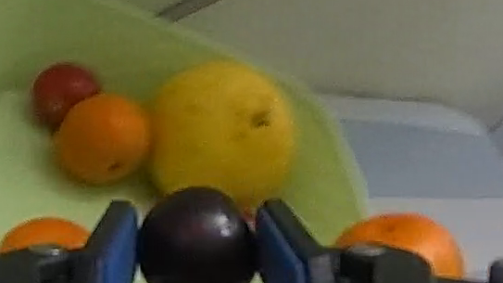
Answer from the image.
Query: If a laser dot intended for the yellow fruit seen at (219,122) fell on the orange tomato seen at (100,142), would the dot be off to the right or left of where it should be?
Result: Left.
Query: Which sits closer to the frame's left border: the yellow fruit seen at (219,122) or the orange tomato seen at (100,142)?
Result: The orange tomato.
